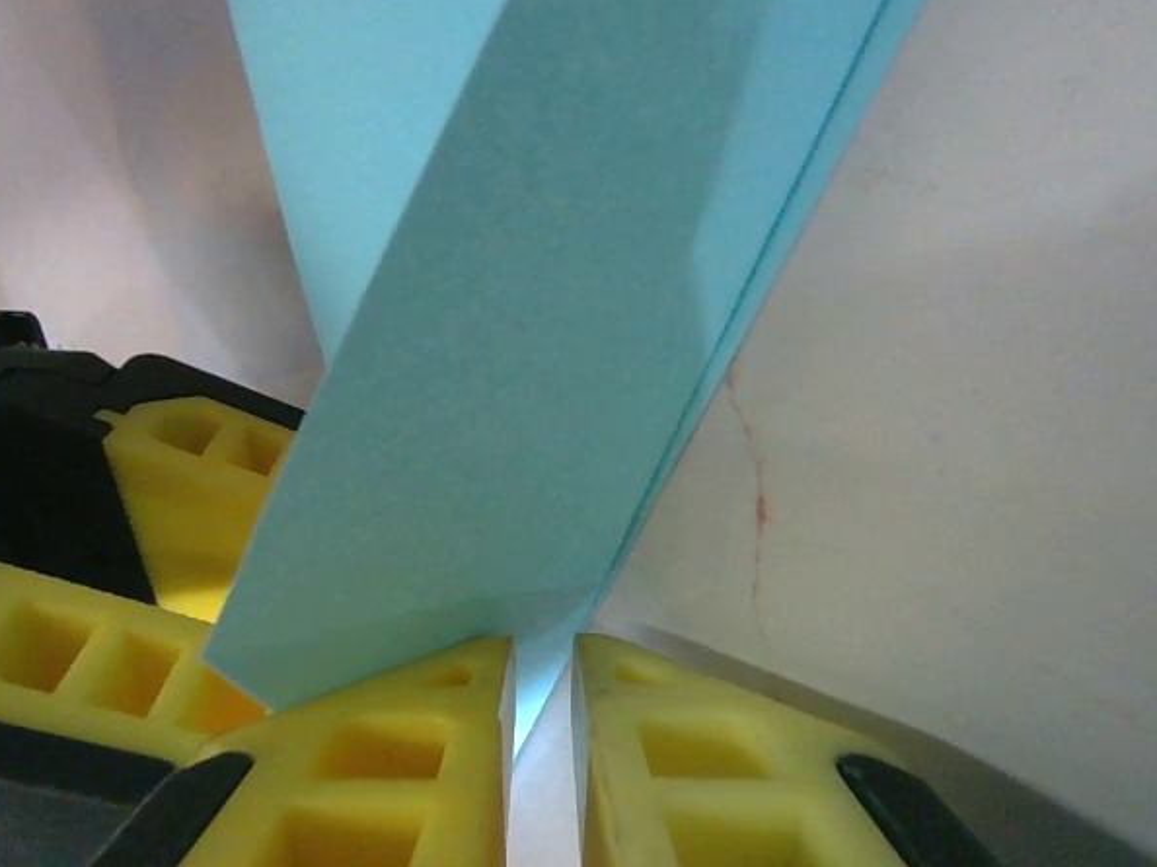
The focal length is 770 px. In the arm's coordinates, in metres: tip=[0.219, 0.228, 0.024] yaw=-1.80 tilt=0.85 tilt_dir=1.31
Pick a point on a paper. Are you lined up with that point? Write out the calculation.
Paper: at (665, 96)
Where the gripper would land, going straight down: (621, 623)
Error right in the picture ≈ 0.013 m
Error up in the picture ≈ 0.067 m
Picture right, in the arm's axes = (cos(yaw), sin(yaw)) = (cos(-1.80), sin(-1.80)) = (-0.227, -0.974)
Picture up, in the arm's axes = (-sin(yaw), cos(yaw)) = (0.974, -0.227)
Move = error right · picture right + error up · picture up = 0.013 · (-0.227, -0.974) + 0.067 · (0.974, -0.227) = (0.062, -0.028) m
New position = tip + move = (0.219, 0.228) + (0.062, -0.028) = (0.281, 0.200) m
Distance to move = √(0.062² + (-0.028)²) = 0.068 m
Lined up (within 0.02 m)? 0.068 ≥ 0.02, so no
